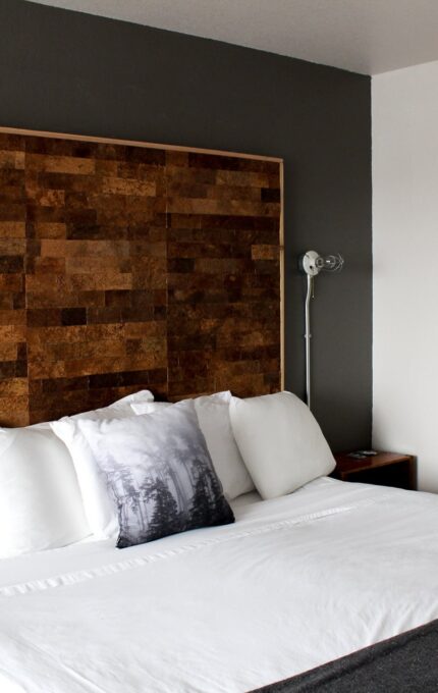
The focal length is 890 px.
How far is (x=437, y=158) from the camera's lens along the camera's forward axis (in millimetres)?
4395

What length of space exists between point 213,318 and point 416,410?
1.28 metres

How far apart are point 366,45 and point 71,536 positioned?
102 inches

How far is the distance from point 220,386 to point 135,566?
1423mm

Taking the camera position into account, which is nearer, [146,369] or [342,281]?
[146,369]

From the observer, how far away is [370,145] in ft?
15.4

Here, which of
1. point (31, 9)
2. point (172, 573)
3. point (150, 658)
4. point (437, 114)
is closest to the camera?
point (150, 658)

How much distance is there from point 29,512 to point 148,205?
1.44 meters

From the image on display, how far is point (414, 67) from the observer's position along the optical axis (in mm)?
4465

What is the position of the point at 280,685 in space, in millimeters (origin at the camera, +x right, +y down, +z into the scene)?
(127, 698, 1828)

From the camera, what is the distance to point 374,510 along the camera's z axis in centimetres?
334

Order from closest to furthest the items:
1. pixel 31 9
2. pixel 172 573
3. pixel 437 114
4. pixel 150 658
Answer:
pixel 150 658
pixel 172 573
pixel 31 9
pixel 437 114

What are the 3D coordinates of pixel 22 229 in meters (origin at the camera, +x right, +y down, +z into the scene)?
(-0.74, -0.44, 3.36)

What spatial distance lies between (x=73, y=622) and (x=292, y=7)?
8.23 feet

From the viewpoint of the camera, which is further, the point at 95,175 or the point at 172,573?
the point at 95,175

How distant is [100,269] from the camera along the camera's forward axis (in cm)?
359

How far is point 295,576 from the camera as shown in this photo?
260 centimetres

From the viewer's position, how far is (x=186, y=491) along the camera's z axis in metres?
3.02

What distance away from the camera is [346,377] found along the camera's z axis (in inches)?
184

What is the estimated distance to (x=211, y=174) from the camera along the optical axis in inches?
156

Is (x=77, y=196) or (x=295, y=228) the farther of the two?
(x=295, y=228)

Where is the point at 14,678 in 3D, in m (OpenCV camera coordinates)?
(-0.46, 0.74, 1.98)

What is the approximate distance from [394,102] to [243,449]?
6.85ft
